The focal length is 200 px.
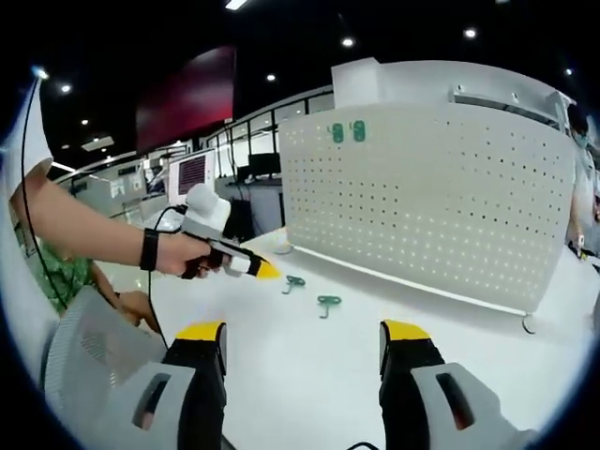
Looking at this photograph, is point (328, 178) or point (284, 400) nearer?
point (284, 400)

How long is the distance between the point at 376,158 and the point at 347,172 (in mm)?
73

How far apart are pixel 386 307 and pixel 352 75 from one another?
3.00m

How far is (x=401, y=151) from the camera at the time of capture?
1.020 feet

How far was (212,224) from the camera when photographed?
0.877ft

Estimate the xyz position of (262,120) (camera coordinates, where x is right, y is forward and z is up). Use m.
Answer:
(-1.048, 4.422, 2.853)

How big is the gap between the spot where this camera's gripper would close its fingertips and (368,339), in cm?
19.9

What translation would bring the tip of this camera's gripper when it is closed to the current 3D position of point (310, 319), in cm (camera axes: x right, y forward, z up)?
(0.2, 19.5, -9.7)

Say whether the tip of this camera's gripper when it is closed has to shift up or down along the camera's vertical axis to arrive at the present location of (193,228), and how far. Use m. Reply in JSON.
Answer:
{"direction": "up", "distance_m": 0.061}

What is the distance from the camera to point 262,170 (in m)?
2.90

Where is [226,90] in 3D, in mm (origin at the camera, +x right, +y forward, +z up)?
(-256, 501, 473)

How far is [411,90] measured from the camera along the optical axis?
1.86 m

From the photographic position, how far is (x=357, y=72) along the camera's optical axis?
202.6 cm

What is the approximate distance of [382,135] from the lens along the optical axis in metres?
0.33

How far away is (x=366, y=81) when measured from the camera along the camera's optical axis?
2.01 metres

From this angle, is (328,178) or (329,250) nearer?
(328,178)

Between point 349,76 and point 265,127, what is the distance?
2823 mm

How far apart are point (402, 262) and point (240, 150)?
5.65 metres

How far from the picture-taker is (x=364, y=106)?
32.3 cm

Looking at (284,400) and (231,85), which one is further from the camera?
(231,85)

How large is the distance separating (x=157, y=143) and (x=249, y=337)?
827 millimetres

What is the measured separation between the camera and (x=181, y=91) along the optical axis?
512mm

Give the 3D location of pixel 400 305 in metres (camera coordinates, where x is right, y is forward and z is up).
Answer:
(0.185, 0.326, -0.139)

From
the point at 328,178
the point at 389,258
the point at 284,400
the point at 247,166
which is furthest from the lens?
the point at 247,166

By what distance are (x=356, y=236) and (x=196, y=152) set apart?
0.75m

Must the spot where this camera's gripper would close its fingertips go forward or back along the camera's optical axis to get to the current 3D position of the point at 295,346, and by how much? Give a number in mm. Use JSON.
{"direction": "forward", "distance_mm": 139}

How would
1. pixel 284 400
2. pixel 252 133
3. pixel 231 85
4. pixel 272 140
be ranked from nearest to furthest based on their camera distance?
pixel 284 400, pixel 231 85, pixel 272 140, pixel 252 133
